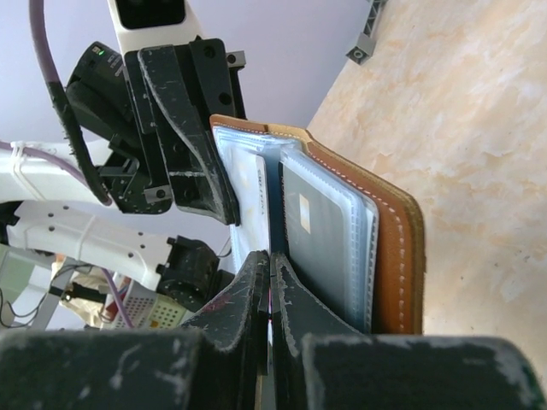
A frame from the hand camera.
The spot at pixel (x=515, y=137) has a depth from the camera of 10.3 in.
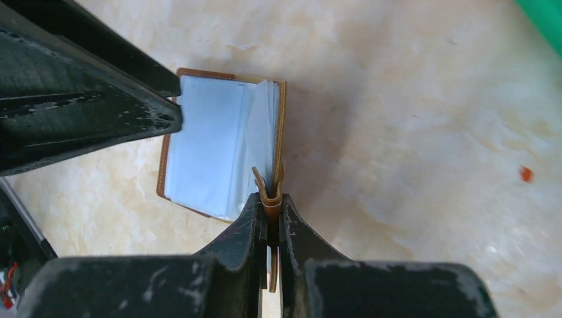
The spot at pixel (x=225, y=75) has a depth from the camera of 8.3 in.
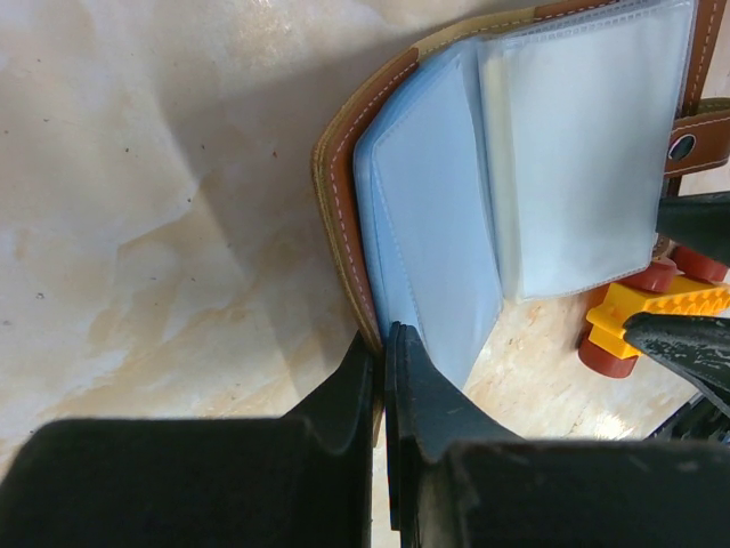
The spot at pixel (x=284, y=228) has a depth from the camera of 5.4 in.
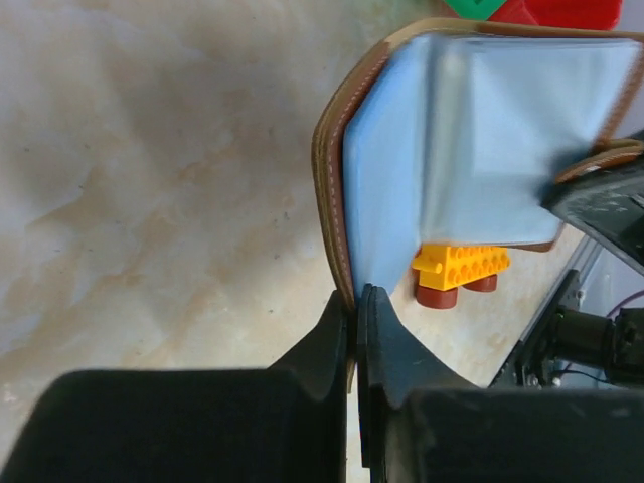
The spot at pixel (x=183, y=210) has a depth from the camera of 6.7 in.
